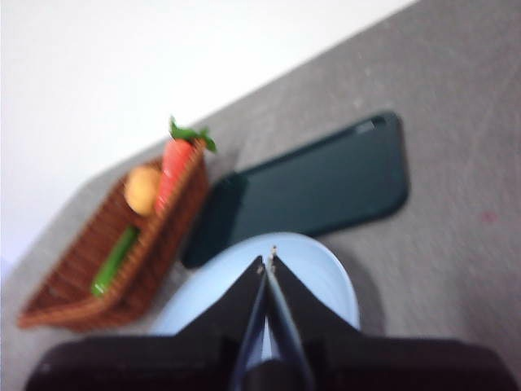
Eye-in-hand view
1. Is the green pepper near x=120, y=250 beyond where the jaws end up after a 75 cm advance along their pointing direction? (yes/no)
No
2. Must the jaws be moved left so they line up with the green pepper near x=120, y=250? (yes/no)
Yes
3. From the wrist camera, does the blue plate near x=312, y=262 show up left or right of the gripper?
right
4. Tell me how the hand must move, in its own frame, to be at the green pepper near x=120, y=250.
You'd move 7.7 in to the left, 6.9 in down and 12.8 in forward.
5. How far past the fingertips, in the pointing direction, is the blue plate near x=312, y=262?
6.3 in more.
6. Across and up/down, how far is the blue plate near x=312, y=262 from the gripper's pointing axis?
To line the gripper up with the blue plate near x=312, y=262 in its own frame, it should move 1.5 in to the right and 3.6 in down.
